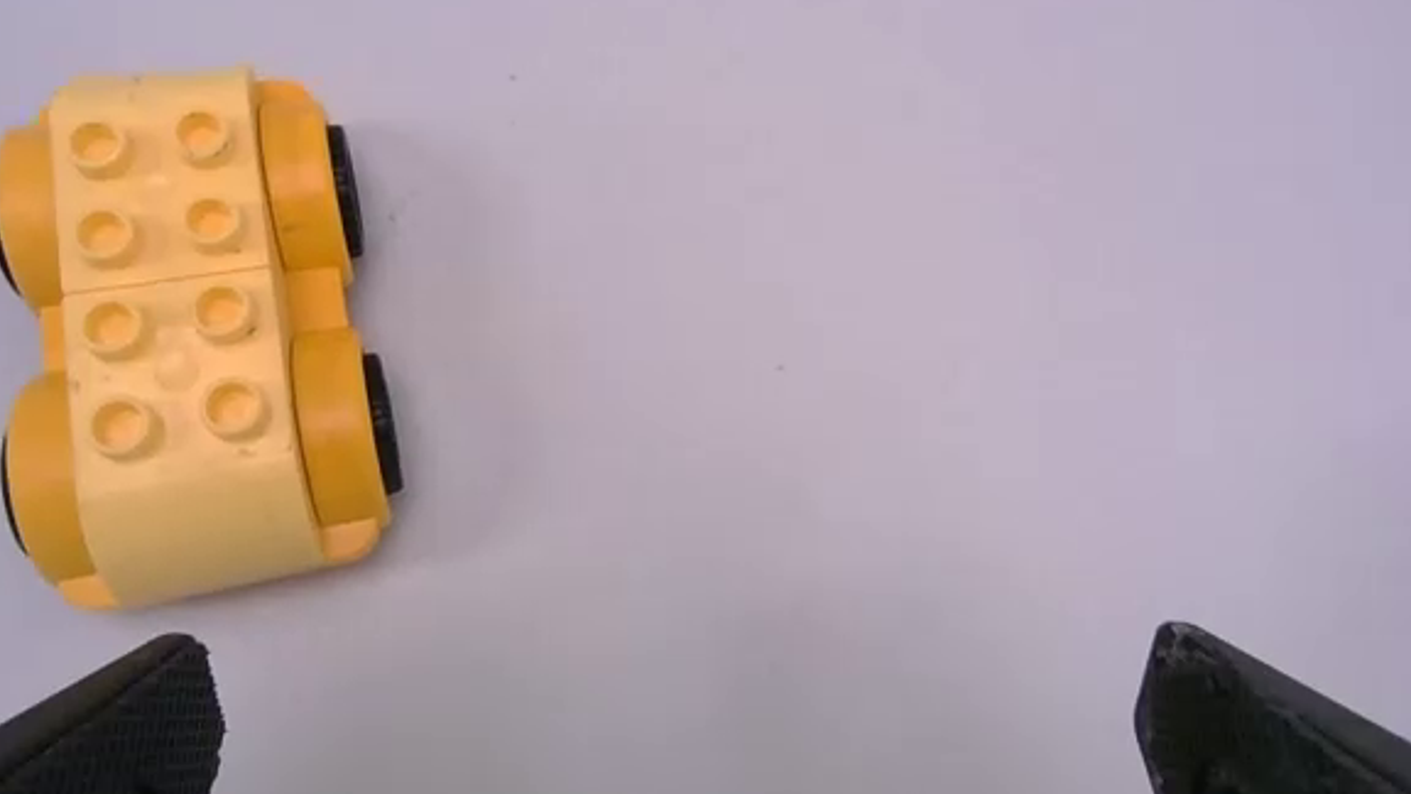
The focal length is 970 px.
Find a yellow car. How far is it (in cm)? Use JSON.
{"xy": [177, 506], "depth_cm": 14.7}
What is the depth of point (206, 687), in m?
0.094
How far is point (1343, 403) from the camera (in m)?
0.244
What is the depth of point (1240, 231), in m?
0.254
